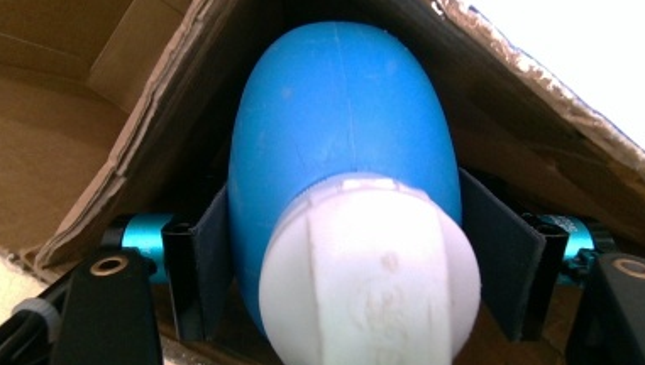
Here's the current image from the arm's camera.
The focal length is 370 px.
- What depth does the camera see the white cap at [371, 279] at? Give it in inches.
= 2.1
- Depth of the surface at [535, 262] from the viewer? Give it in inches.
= 2.9
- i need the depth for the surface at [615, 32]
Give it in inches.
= 9.2
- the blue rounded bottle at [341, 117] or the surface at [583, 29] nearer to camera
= blue rounded bottle at [341, 117]
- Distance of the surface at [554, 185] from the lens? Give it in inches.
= 4.5
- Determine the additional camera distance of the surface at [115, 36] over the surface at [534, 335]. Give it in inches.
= 5.6
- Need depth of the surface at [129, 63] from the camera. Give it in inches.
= 8.8
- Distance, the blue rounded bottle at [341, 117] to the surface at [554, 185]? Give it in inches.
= 3.1
